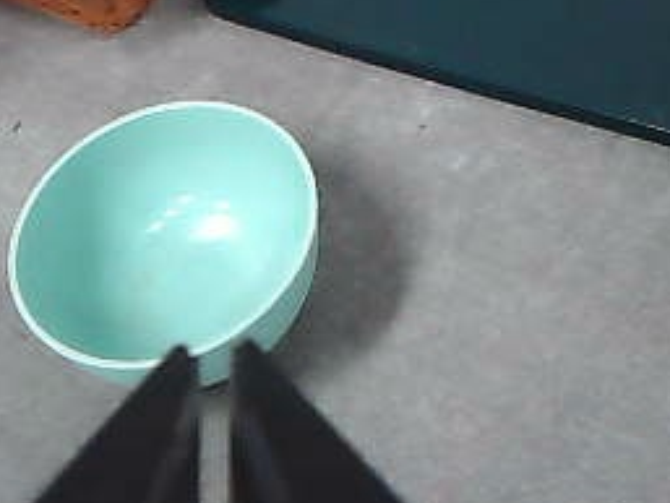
Q1. Which has the larger depth value, the surface at [79, 29] or the surface at [499, 102]?
A1. The surface at [79, 29].

Q2. Which is the far one, the surface at [84, 376] or the surface at [162, 58]?
A2. The surface at [162, 58].

Q3. How far from the camera would you say the surface at [494, 1] is (cm)?
A3. 53.2 centimeters.

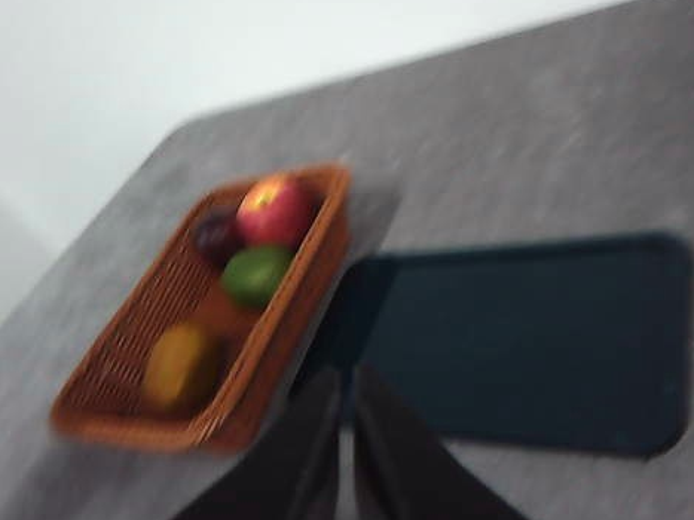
Q4. Which has the larger depth value, the plate at [525, 340] or the yellow-brown fruit at [185, 367]?
A4. The yellow-brown fruit.

Q5. Which is the far one, the surface at [21, 201] or the surface at [24, 473]?
A5. The surface at [21, 201].

Q6. How far from the camera would you say the surface at [621, 387] is (cm)?
A6. 38.7 centimeters.

